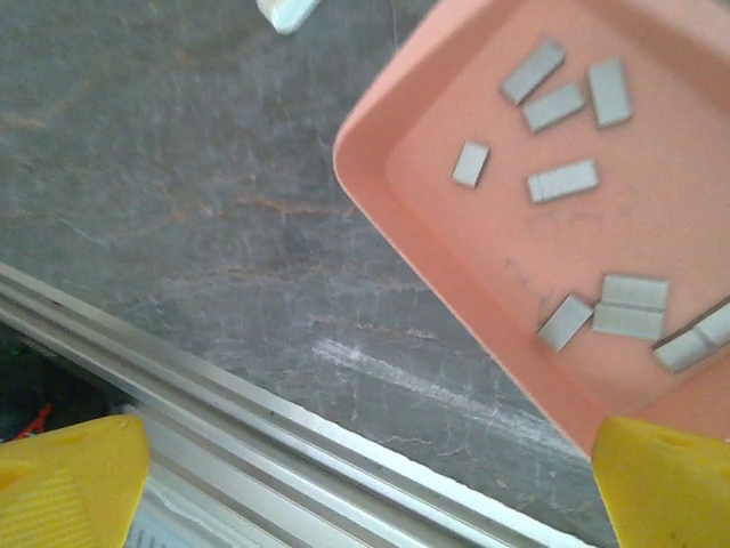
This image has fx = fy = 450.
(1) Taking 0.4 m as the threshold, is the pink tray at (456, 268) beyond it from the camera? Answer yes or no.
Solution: no
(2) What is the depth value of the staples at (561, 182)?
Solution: ~0.195 m
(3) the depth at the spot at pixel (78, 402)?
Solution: ~0.336 m
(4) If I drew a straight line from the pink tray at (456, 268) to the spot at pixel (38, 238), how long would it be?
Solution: ~0.341 m
